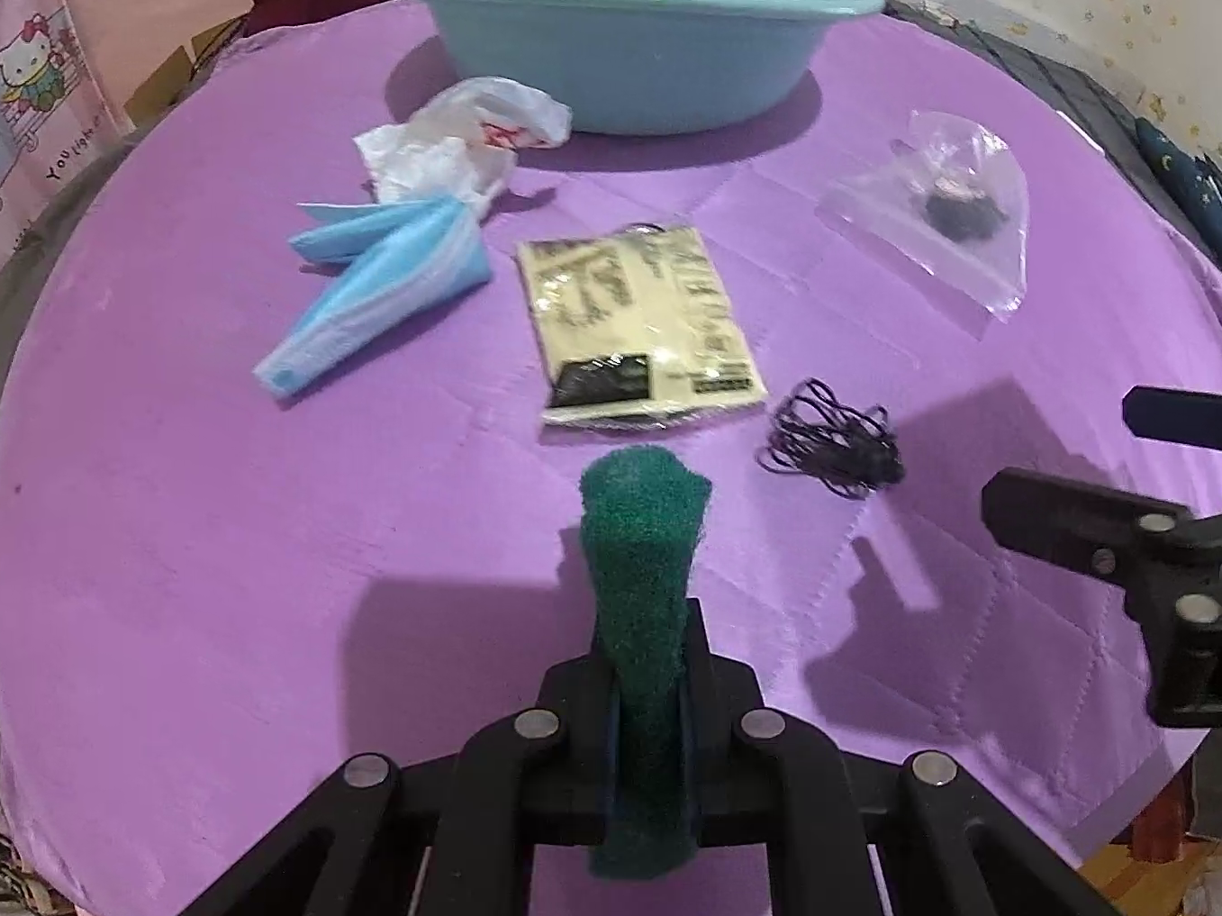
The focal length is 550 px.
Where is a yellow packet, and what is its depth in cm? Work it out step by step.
Position in the image: (645, 328)
Edges: (537, 340), (732, 310)
Size in the image = √((732 − 537)² + (340 − 310)²) = 197 px
True size ≈ 6.9 cm
Depth = focal length × true size ÷ size in the image = 550 × 6.9 ÷ 197 = 19.3 cm
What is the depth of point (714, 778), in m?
0.071
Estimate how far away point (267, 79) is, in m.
0.262
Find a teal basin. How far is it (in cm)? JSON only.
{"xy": [635, 57], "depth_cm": 17.8}
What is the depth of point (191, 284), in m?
0.185
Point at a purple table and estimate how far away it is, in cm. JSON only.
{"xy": [203, 526], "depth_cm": 14.8}
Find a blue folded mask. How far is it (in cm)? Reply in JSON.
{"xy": [382, 283], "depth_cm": 15.6}
